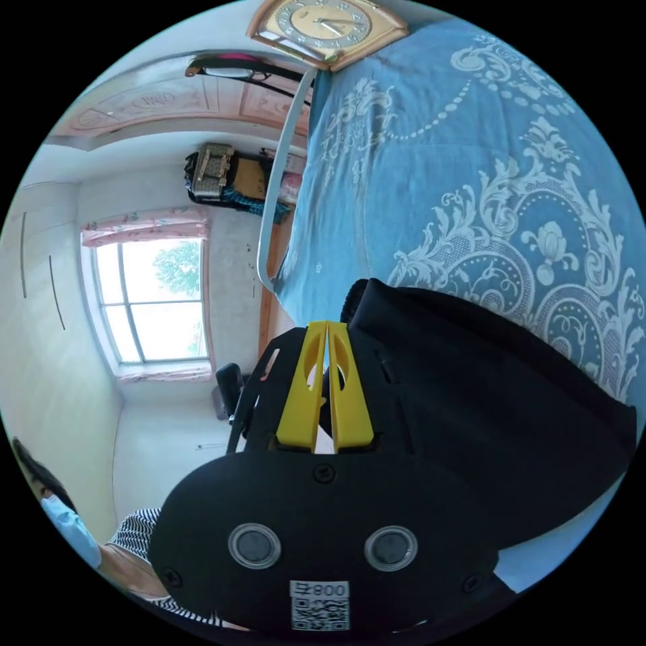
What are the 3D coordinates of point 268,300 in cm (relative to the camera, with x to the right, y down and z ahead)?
(-133.4, -62.9, 424.1)

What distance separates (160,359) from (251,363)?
2.636 metres

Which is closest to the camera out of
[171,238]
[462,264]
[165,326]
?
[462,264]

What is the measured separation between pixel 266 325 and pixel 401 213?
14.849 ft

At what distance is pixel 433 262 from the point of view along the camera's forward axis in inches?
11.35

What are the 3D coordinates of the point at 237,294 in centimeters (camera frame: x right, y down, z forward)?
(-198.9, -73.9, 391.3)

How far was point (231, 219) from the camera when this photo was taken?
2.969 metres

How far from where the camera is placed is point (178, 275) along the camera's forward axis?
3202 mm

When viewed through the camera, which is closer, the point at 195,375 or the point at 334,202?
the point at 334,202

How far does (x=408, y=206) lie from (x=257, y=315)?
14.665 feet

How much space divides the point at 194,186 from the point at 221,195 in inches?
17.39

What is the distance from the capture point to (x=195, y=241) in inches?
117.66

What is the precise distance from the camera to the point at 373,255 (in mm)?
413

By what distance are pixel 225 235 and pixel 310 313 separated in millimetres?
3523

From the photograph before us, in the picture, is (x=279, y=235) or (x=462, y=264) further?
(x=279, y=235)

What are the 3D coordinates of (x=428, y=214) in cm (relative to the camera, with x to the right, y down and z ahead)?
(18.7, -20.8, 28.0)

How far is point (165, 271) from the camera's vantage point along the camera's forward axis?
9.889ft

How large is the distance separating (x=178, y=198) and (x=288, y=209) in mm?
2115

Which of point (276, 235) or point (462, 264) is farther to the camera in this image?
point (276, 235)

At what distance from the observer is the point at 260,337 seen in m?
4.692

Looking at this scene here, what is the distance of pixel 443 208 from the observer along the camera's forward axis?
0.253 m

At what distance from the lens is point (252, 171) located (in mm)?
2019

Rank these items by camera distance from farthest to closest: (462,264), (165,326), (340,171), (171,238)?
(165,326) > (171,238) > (340,171) > (462,264)
